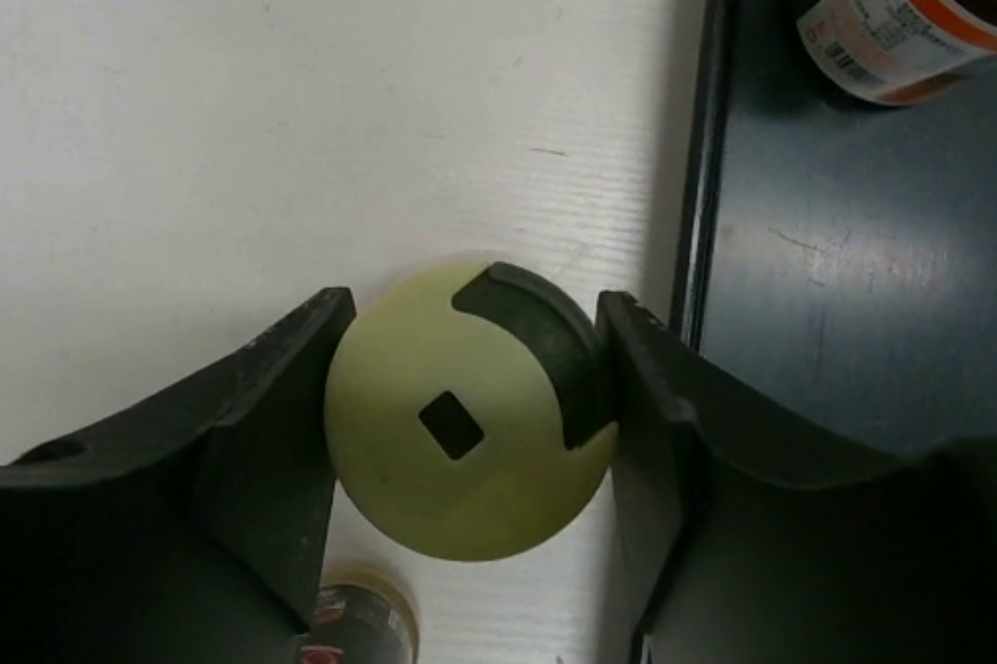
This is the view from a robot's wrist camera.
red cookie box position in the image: Not in the image
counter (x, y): <179, 36>
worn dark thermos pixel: Not in the image
